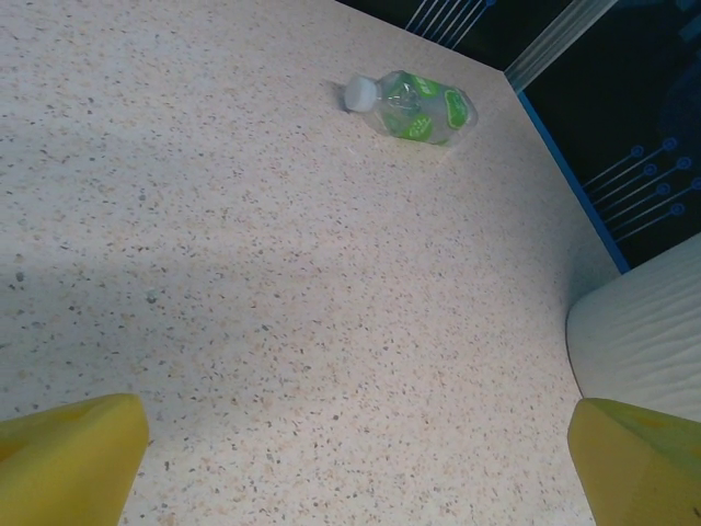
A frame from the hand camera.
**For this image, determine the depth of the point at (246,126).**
It's roughly 0.363 metres from the lens.

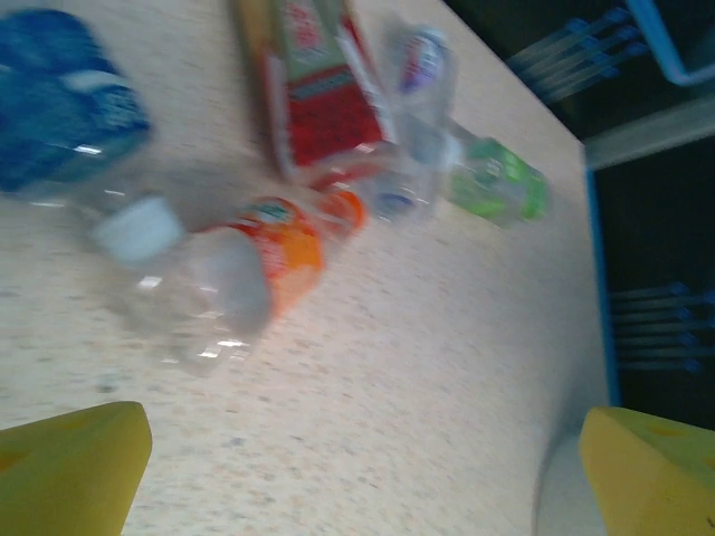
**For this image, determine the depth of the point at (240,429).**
It's roughly 0.232 metres from the lens.

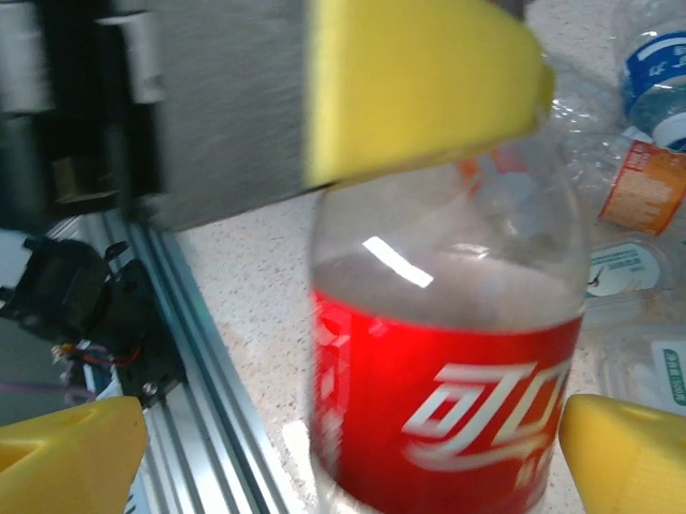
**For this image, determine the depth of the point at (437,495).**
It's roughly 0.081 metres from the lens.

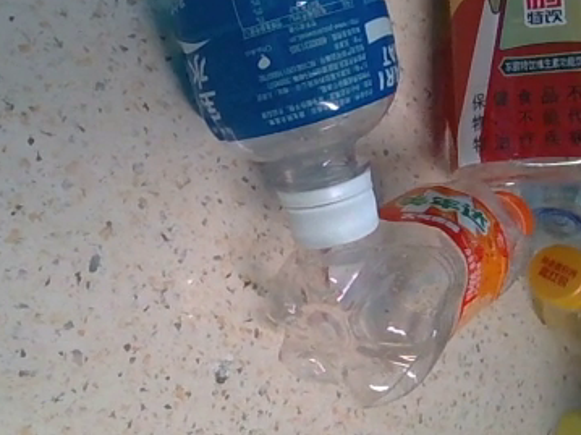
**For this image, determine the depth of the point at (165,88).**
It's roughly 0.207 metres from the lens.

